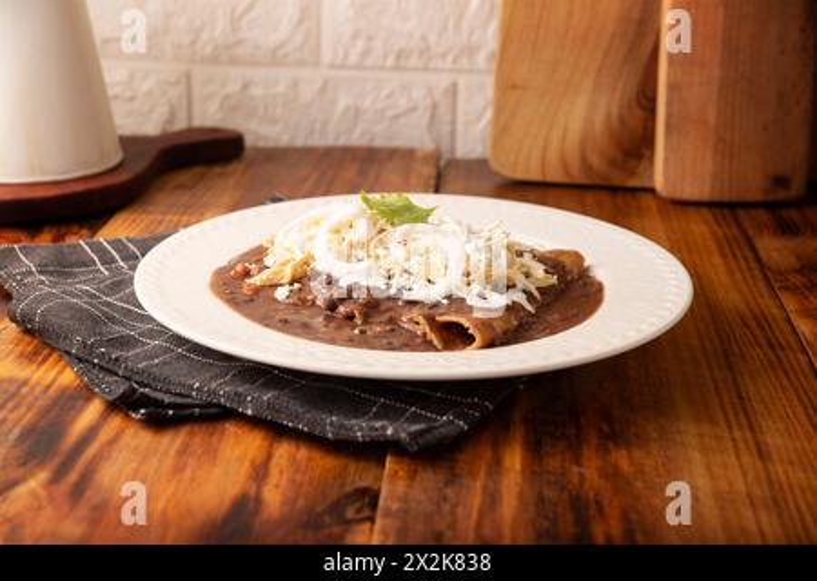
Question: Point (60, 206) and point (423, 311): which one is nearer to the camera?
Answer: Point (423, 311).

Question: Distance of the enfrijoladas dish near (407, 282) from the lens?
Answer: 0.890 m.

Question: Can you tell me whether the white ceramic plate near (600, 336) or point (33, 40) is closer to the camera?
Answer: The white ceramic plate near (600, 336).

